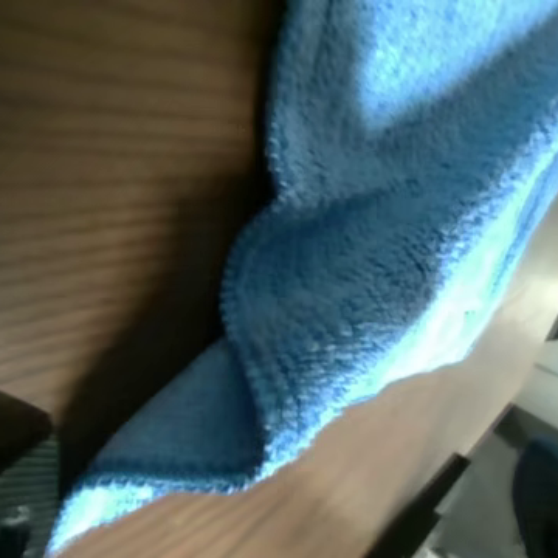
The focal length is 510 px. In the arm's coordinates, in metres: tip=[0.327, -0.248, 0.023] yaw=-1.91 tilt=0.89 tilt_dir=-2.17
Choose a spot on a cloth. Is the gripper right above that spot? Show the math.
Cloth: at (437, 93)
Spot straight below the gripper: (254, 441)
Offset right in the image: about 0.096 m
Offset up in the image: about 0.041 m
Image right, in the arm's axes = (cos(yaw), sin(yaw)) = (cos(-1.91), sin(-1.91)) = (-0.333, -0.943)
Image up, in the arm's axes = (-sin(yaw), cos(yaw)) = (0.943, -0.333)
Move = offset right * image right + offset up * image up = 0.096 * (-0.333, -0.943) + 0.041 * (0.943, -0.333) = (0.007, -0.104) m
Target = tip + move = (0.327, -0.248) + (0.007, -0.104) = (0.334, -0.352) m
Distance to move = sqrt(0.007^2 + (-0.104)^2) = 0.104 m
Lined up (within 0.02 m)? 0.104 >= 0.02, so no
